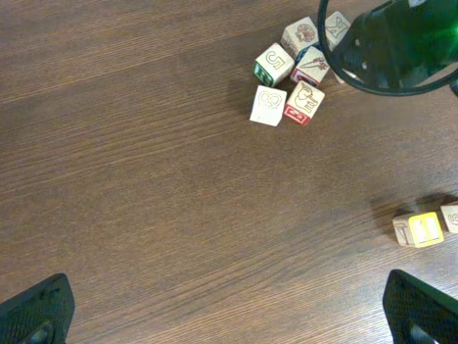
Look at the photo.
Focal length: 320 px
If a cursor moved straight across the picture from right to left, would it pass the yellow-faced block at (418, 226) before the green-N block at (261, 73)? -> yes
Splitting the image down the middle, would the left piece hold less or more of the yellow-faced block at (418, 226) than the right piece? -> less
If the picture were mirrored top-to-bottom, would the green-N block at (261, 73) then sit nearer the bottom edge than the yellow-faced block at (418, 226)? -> yes
